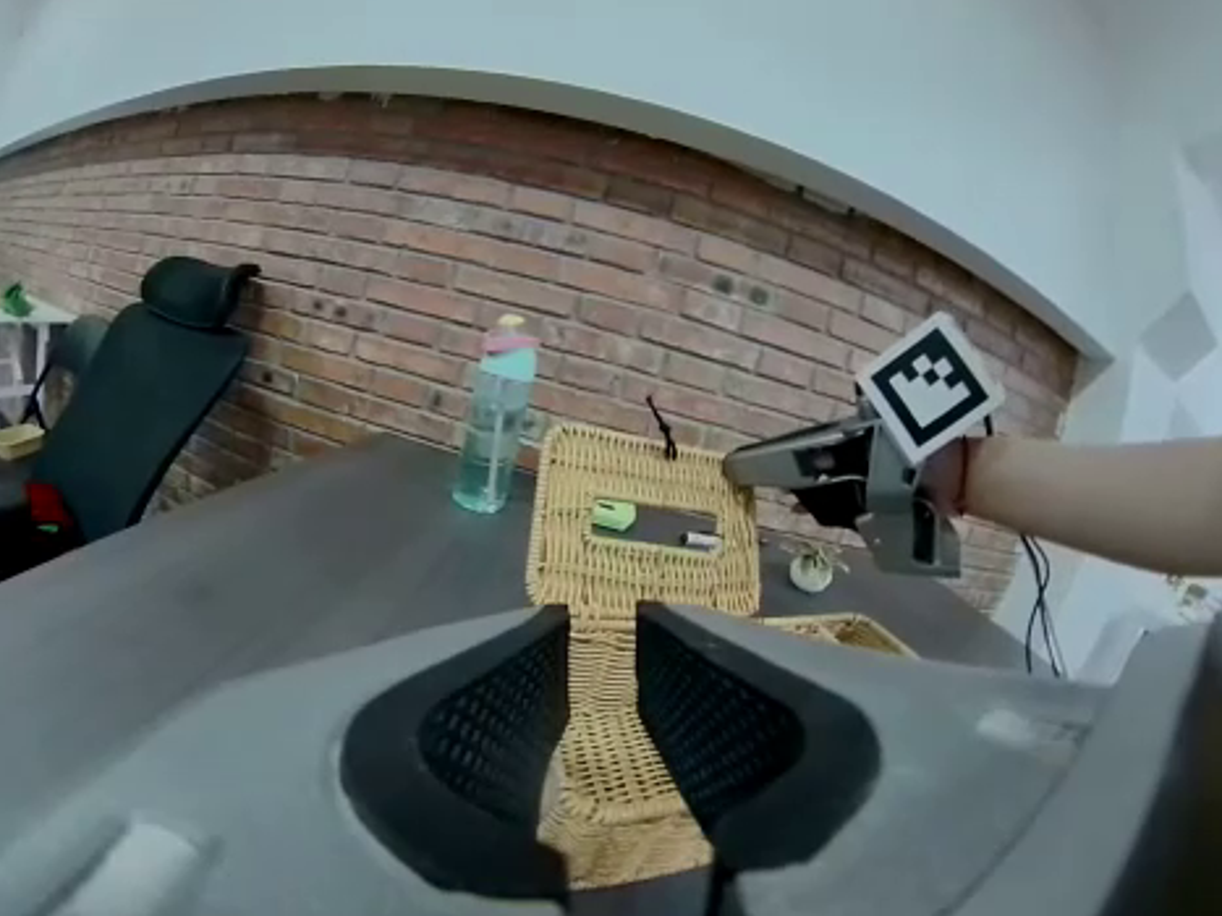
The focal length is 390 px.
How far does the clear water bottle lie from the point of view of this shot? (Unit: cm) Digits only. 51.3
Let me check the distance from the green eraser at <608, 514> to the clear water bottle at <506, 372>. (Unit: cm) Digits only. 26.2
